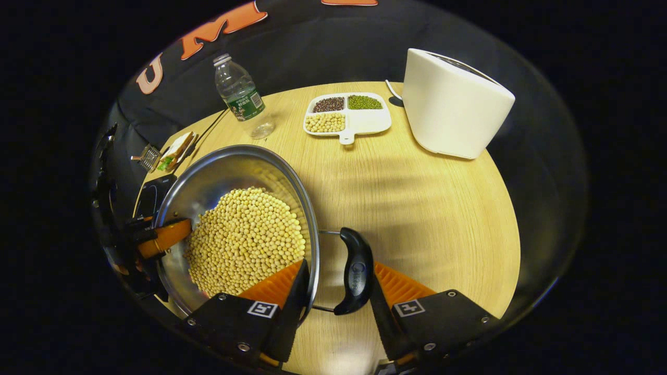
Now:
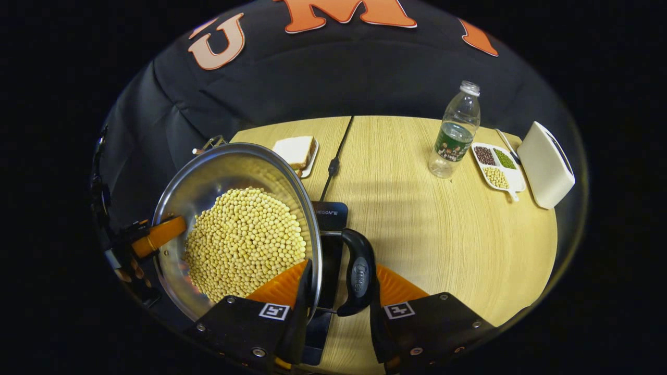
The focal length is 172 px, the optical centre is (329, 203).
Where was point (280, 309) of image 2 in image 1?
on the gripper
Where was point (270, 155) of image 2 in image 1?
on the gripper
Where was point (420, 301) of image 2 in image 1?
on the gripper
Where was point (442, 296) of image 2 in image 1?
on the gripper
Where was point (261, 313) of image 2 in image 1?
on the gripper
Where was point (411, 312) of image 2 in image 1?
on the gripper
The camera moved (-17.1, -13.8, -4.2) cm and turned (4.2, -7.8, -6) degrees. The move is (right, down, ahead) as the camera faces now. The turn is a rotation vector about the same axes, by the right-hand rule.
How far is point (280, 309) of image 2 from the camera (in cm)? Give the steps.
In image 1: it moves with the camera, so can't triangulate
Estimated depth ≈ 7.1 cm
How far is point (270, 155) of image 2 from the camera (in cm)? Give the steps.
In image 1: it moves with the camera, so can't triangulate
Estimated depth ≈ 15.2 cm
